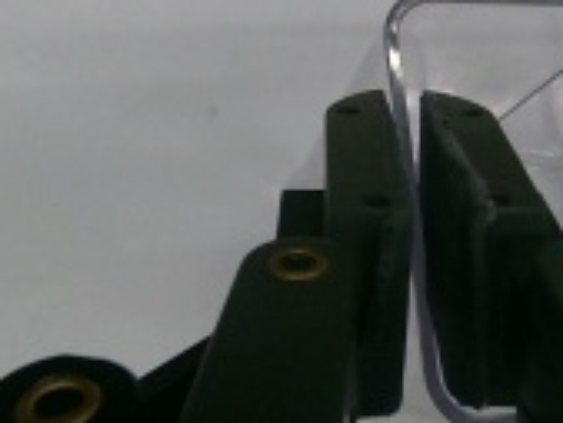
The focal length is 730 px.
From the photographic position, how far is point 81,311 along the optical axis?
0.19 m

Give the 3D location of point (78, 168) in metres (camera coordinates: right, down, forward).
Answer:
(-0.053, -0.012, 0.197)

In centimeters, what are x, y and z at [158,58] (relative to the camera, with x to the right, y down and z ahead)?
(-3.4, -4.4, 20.7)

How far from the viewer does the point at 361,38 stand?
216 millimetres

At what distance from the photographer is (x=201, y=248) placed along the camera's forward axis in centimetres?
19.6

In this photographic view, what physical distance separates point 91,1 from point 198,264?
82 mm

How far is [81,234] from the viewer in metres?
0.19

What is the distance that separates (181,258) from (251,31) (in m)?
0.07

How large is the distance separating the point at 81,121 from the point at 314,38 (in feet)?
0.23

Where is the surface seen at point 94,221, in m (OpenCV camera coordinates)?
(-0.048, 0.002, 0.194)

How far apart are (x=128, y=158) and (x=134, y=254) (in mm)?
26

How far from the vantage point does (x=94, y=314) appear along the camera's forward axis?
0.619 feet

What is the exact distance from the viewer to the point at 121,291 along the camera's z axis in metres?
0.19

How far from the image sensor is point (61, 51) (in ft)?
0.67

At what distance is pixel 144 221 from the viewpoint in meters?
0.20

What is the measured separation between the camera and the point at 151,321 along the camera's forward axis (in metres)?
0.19
